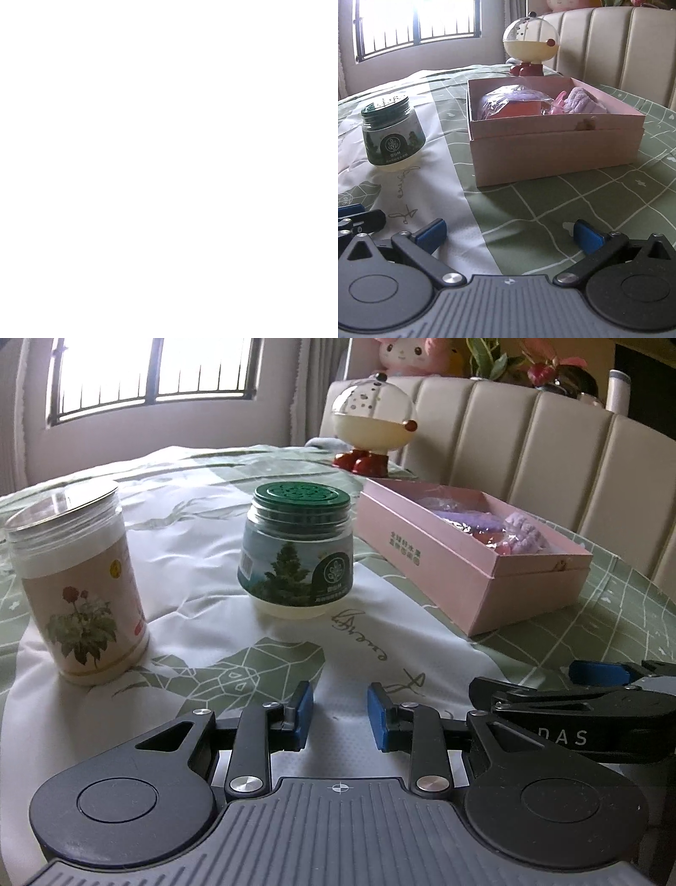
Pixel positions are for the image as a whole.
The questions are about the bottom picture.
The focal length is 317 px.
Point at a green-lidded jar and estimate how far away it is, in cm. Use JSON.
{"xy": [295, 553], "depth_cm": 18.7}
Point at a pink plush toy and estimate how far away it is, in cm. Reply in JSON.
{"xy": [412, 356], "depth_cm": 95.8}
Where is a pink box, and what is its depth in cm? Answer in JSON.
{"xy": [477, 557], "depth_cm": 20.5}
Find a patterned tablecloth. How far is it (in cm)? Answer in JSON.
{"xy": [210, 557], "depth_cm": 26.6}
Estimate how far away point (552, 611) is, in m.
0.274
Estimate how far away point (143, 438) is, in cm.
140.6
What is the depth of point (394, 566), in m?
0.299
